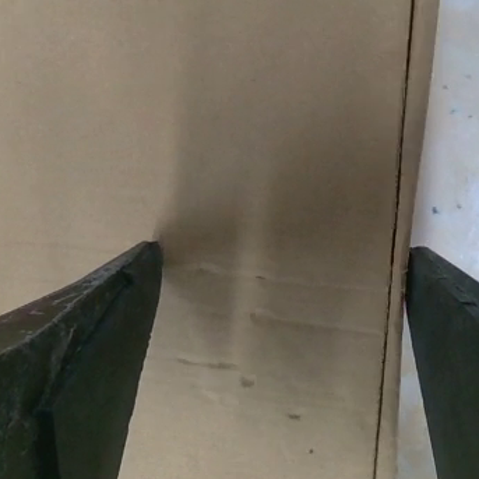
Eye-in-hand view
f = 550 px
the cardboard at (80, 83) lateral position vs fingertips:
left by 5.2 cm
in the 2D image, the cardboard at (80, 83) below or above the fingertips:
above
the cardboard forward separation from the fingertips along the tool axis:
3.6 cm
